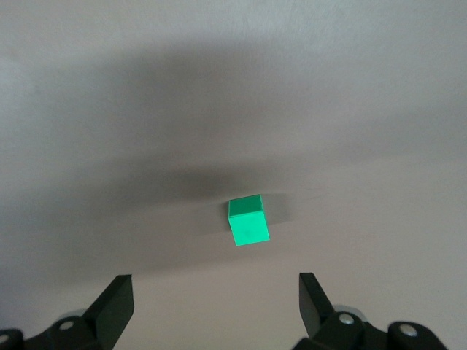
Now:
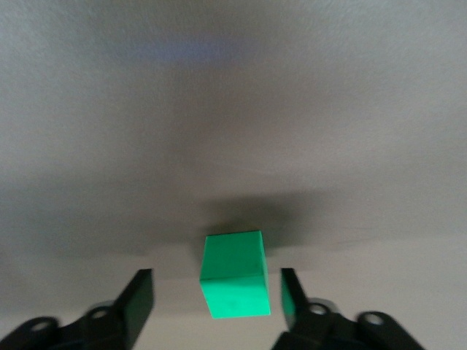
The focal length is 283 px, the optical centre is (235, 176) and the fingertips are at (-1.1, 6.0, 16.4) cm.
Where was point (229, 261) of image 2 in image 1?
[243, 208]
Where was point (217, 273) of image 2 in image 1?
[237, 213]
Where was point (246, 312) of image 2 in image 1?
[256, 238]
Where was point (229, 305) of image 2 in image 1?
[245, 234]
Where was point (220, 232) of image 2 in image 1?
[237, 197]
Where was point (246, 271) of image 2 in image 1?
[254, 211]
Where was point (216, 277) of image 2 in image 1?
[237, 215]
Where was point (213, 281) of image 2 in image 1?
[236, 216]
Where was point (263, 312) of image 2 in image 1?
[265, 238]
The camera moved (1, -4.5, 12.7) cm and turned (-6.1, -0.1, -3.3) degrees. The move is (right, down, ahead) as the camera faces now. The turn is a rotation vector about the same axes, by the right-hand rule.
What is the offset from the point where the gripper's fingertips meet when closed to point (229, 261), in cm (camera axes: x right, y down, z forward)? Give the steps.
Same point in image 1: (243, 208)
Lens distortion: small
With the camera's turn undone = (243, 208) rotated by (6.1, 0.1, 3.3) degrees = (242, 178)
Shift in y = 178 - 261 = -83 px
Pixels from centre = 178 - 176 = 2 px
Depth = (focal length × move down - pixels from centre × move ahead) / shift = (283 × (-4.5) - 2 × 12.7) / (-83) = (-1273.5 - 25.4) / (-83) = -1298.9 / (-83) = 15.6 cm
Right of the camera = (x - centre x) × depth / focal length = (229 - 235) × 15.6 / 283 = -0.3 cm
Down from the camera = (y - centre y) × depth / focal length = (261 - 176) × 15.6 / 283 = 4.7 cm
From the fingertips = (right, down, depth) - fingertips = (-0.3, 4.7, 15.6) - (-1.1, 6.0, 16.4) = (0.8, -1.3, -0.8) cm
If I closed now, would that point be between the fingertips? maybe
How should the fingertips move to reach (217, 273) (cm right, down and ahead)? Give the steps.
Same point in image 1: (237, 213)
Lens distortion: small
With the camera's turn undone = (237, 213) rotated by (6.1, 0.1, 3.3) degrees = (236, 183)
Shift in y = 183 - 273 = -90 px
Pixels from centre = 183 - 176 = 7 px
Depth = (focal length × move down - pixels from centre × move ahead) / shift = (283 × (-4.5) - 7 × 12.7) / (-90) = (-1273.5 - 88.9) / (-90) = -1362.4 / (-90) = 15.1 cm
Right of the camera = (x - centre x) × depth / focal length = (217 - 235) × 15.1 / 283 = -1.0 cm
Down from the camera = (y - centre y) × depth / focal length = (273 - 176) × 15.1 / 283 = 5.2 cm
From the fingertips = (right, down, depth) - fingertips = (-1.0, 5.2, 15.1) - (-1.1, 6.0, 16.4) = (0.1, -0.8, -1.3) cm
If I closed now, would that point be between the fingertips? yes
